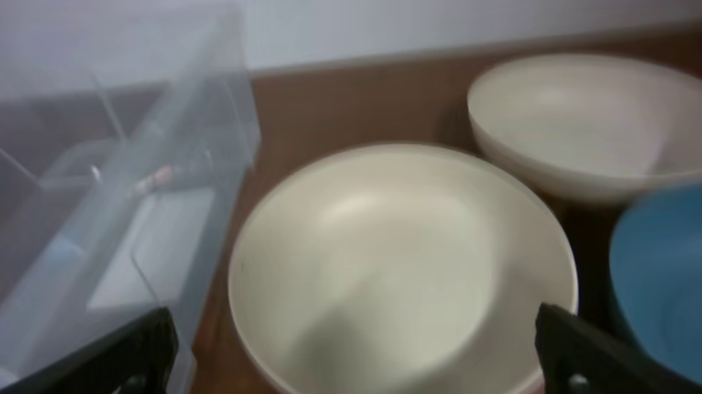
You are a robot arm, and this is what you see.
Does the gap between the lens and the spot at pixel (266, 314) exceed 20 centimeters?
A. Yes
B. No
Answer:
A
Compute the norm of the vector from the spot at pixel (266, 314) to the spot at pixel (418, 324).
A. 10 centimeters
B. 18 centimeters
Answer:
A
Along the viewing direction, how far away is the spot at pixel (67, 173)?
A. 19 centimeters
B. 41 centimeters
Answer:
B
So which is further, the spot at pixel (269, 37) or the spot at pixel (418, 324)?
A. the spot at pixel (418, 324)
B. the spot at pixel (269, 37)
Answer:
B
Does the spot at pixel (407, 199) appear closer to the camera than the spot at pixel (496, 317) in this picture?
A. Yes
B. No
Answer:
B
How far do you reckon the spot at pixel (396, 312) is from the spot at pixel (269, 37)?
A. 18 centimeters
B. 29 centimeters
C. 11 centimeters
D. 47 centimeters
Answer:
D
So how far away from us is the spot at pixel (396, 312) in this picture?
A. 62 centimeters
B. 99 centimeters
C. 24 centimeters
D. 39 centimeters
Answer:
C
